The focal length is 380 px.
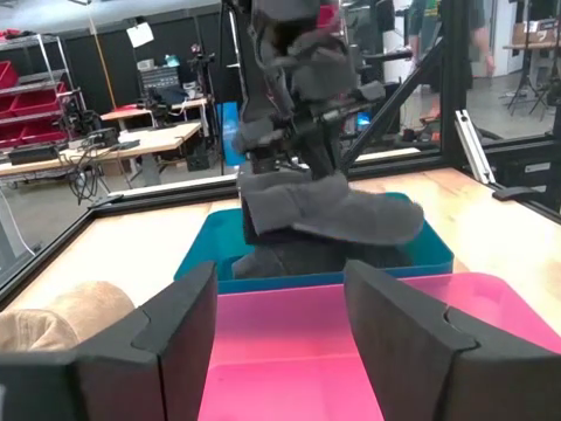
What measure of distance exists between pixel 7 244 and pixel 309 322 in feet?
10.016

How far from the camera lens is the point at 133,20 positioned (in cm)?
380.1

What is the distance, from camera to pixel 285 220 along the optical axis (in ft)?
1.208

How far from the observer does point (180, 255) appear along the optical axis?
566 mm

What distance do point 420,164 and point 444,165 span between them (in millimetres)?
48

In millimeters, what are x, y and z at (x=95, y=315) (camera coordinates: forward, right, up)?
(378, -194, -109)

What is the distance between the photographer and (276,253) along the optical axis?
0.383 m

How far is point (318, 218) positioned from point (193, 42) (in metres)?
3.850

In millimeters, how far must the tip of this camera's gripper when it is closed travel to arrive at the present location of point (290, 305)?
225

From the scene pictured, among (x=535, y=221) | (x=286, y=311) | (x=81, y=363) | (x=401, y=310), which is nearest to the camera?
(x=81, y=363)

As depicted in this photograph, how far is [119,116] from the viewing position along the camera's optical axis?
322.0 cm

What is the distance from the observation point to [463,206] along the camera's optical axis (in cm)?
61.9

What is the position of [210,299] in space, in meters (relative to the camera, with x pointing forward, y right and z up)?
(0.090, -0.017, -0.022)

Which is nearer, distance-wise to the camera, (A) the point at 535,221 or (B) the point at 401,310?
(B) the point at 401,310

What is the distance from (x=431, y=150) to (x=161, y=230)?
584mm

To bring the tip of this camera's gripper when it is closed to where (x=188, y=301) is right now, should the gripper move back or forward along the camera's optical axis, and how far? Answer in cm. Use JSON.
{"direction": "back", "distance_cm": 3.4}

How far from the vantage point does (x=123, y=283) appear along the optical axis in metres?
0.507

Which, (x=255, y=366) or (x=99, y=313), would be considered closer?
(x=255, y=366)

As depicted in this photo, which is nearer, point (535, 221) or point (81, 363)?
point (81, 363)

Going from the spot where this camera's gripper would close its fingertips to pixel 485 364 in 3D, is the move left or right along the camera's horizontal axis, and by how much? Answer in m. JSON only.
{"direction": "right", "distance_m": 0.028}

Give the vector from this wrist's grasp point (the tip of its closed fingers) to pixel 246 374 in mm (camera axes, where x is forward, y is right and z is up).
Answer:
(218, -31, -124)

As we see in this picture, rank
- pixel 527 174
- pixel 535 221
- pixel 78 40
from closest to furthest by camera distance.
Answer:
pixel 535 221 → pixel 527 174 → pixel 78 40

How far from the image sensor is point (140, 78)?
3425 millimetres

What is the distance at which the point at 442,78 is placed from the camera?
2.461ft

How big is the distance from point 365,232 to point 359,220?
0.012m

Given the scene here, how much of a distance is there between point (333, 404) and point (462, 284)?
0.137 m

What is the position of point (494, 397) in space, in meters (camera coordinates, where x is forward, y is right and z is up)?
(0.054, 0.029, -0.026)
